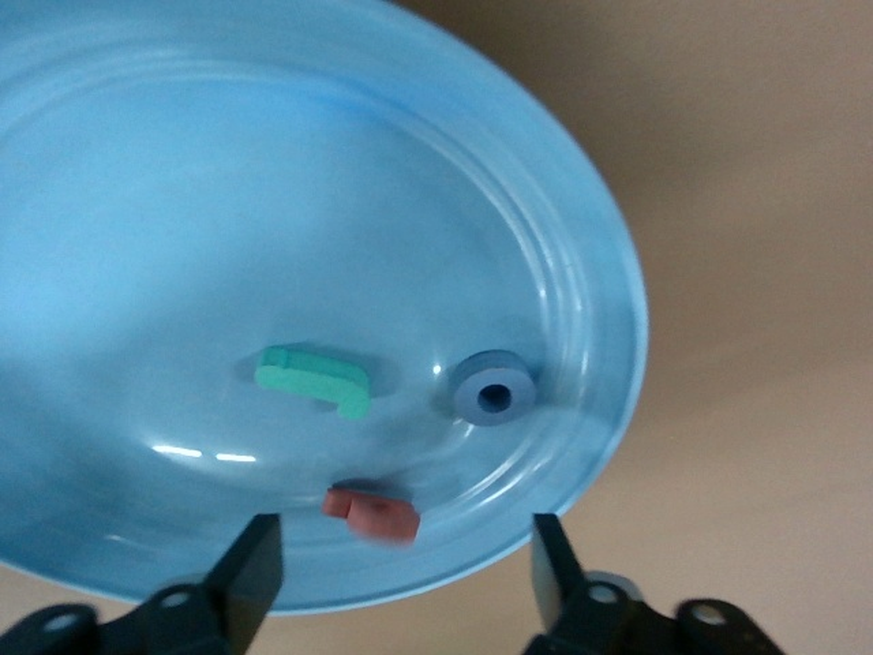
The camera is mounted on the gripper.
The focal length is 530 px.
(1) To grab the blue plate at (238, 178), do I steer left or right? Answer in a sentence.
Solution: In this image, the blue plate sits on the gripper's left.
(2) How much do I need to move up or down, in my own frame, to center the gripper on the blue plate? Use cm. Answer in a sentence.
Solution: For the arm to point straight at the blue plate, its up/down shift in the gripper's own frame is 10.0 cm up.
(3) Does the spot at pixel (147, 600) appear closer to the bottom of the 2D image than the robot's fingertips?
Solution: Yes.
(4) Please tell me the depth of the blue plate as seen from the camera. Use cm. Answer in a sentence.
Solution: The depth of the blue plate is 11.6 cm.
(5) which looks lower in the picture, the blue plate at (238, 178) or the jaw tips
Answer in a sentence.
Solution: The jaw tips are lower in the picture.
